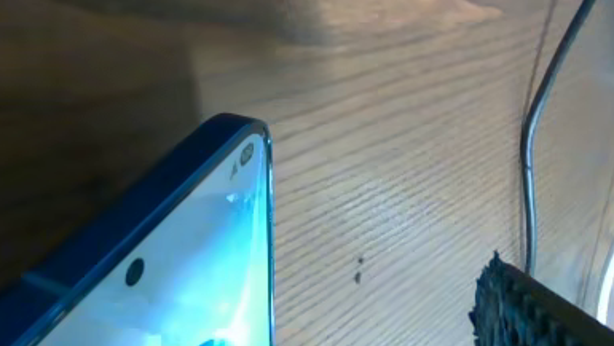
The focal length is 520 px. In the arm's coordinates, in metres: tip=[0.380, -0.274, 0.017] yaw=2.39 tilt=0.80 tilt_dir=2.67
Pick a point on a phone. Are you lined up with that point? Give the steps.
Phone: at (139, 311)
Where the gripper would land if lowered vertically: (269, 285)
Offset right in the image ~ -0.028 m
Offset up in the image ~ 0.011 m (measured parallel to the ground, though from here the point appears below the landing spot)
Image right, in the arm's axes = (cos(yaw), sin(yaw)) = (cos(2.39), sin(2.39)) = (-0.731, 0.683)
Image up, in the arm's axes = (-sin(yaw), cos(yaw)) = (-0.683, -0.731)
Move = offset right * image right + offset up * image up = -0.028 * (-0.731, 0.683) + 0.011 * (-0.683, -0.731) = (0.013, -0.027) m
Goal = tip + move = (0.380, -0.274) + (0.013, -0.027) = (0.393, -0.301) m
Distance to move = sqrt(0.013**2 + (-0.027)**2) = 0.030 m
Lined up (within 0.02 m)? 0.030 >= 0.02, so no
